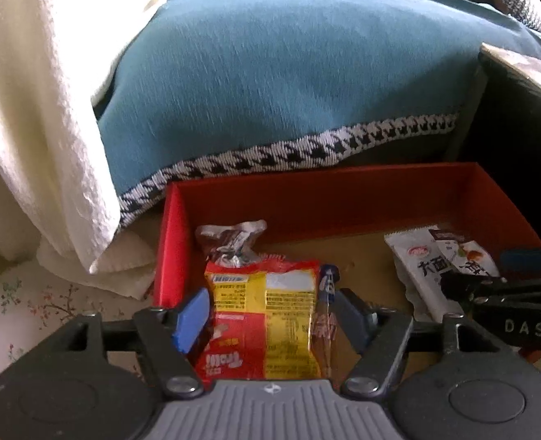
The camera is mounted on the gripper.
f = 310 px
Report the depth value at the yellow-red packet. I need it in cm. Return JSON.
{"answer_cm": 17.1}
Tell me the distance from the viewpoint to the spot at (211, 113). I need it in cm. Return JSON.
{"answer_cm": 19.0}
